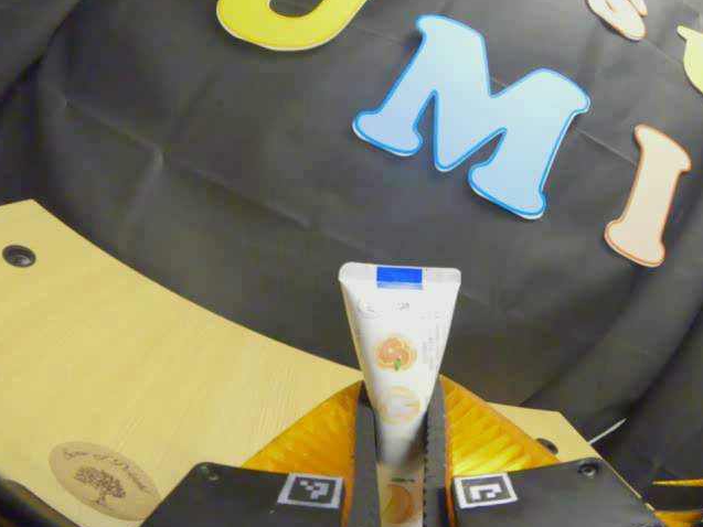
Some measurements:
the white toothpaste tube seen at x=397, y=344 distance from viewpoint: 10.7 cm
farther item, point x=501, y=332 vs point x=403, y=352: Point x=501, y=332
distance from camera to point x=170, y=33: 53.7 cm
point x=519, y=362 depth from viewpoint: 75.7 cm
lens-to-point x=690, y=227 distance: 64.4 cm
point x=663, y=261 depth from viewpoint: 67.7 cm
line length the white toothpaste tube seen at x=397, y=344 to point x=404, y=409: 3.0 cm
